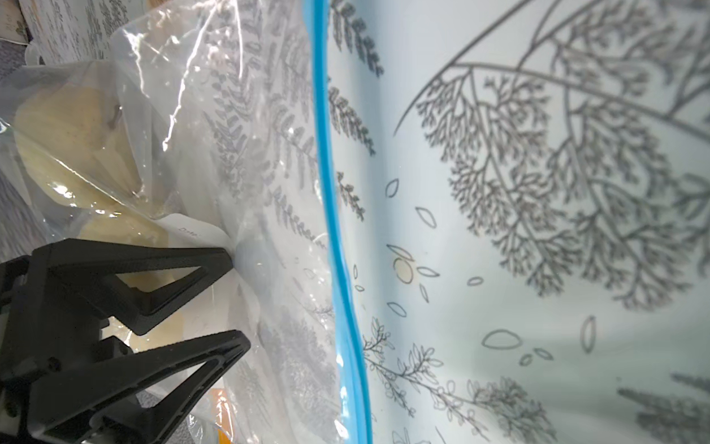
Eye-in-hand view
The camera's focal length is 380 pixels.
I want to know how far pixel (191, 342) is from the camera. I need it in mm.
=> 174 mm
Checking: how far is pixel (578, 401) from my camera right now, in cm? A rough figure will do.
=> 7 cm
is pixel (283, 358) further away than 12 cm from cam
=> yes
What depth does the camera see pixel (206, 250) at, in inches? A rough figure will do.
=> 9 in
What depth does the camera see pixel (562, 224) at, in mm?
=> 65 mm
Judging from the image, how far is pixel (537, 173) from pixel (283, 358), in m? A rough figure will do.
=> 0.19 m
